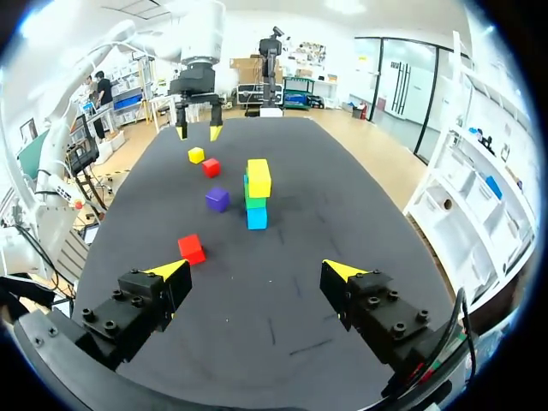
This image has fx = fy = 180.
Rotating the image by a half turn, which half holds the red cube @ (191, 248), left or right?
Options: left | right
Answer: right
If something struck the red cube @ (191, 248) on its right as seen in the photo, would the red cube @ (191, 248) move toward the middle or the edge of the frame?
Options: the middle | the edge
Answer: the edge
